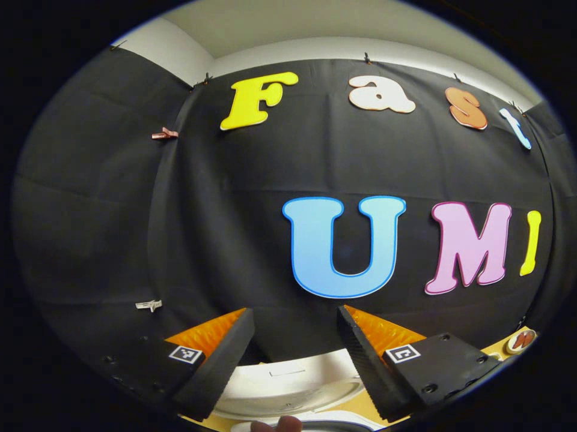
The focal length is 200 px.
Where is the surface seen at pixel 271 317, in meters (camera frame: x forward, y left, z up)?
(0.479, 0.049, -0.331)

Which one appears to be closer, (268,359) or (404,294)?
(404,294)

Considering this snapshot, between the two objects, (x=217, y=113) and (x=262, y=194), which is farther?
(x=217, y=113)

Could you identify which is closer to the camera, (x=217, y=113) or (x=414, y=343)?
(x=414, y=343)

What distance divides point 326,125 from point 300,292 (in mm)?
553

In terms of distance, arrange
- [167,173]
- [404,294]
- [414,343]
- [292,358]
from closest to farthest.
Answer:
[414,343], [404,294], [292,358], [167,173]

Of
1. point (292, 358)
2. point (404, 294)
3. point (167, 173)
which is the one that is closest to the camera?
point (404, 294)

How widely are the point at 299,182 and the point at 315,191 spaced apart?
0.055m

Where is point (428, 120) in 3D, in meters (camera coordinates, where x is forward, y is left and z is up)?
(0.434, -0.460, 0.366)

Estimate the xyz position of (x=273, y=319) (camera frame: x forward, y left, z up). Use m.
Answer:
(0.478, 0.046, -0.338)

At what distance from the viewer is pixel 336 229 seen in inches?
18.69

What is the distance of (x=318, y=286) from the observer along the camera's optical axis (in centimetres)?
46.4

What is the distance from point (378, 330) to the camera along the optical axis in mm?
90

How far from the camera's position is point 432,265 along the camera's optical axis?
394 mm

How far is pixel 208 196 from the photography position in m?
0.574

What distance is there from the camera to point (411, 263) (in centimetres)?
41.2

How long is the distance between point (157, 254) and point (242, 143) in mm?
530

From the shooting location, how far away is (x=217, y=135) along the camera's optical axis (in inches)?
23.83

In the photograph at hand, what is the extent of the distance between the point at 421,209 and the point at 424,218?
0.028 m

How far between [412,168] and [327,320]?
1.739ft

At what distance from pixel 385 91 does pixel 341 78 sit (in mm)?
174

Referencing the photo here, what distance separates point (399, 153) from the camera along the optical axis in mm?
454

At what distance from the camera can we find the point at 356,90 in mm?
503
